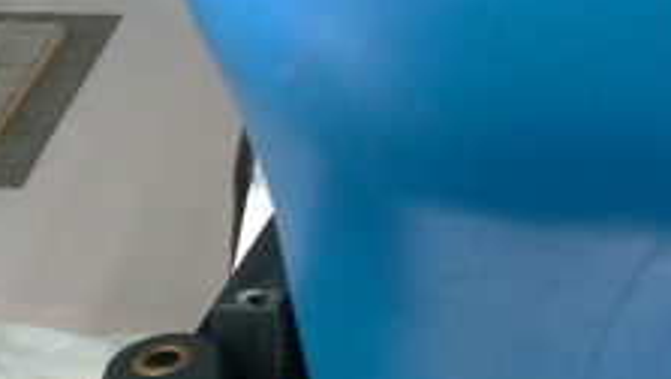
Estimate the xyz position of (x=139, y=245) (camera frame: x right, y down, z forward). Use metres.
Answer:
(-0.354, 0.103, 1.262)

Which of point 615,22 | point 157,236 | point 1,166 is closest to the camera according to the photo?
point 615,22

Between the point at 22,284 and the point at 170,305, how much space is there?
27.3 centimetres

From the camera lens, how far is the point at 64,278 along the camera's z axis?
4.027 feet

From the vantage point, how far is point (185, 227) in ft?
4.201

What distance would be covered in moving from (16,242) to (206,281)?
1.241 feet

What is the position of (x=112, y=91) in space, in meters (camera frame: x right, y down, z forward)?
(-0.499, -0.222, 1.579)

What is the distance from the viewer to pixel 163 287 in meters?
1.192

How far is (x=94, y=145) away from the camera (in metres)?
1.454

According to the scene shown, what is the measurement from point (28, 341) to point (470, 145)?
19.43 inches

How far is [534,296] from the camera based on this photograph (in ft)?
0.154

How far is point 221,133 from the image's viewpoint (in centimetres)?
144.5

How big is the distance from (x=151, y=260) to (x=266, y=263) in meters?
1.193

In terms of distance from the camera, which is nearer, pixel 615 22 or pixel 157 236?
pixel 615 22

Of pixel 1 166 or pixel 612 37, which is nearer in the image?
pixel 612 37

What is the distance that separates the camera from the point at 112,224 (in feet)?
4.271

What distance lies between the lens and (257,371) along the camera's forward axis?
0.078 meters

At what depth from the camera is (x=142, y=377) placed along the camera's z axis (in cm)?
7.1

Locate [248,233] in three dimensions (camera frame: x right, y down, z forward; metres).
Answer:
(-0.045, 0.023, 0.355)

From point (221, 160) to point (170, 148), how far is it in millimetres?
119

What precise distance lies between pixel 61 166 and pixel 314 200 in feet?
4.843

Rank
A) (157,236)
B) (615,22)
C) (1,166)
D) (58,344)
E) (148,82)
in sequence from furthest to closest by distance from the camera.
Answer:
(148,82), (1,166), (157,236), (58,344), (615,22)
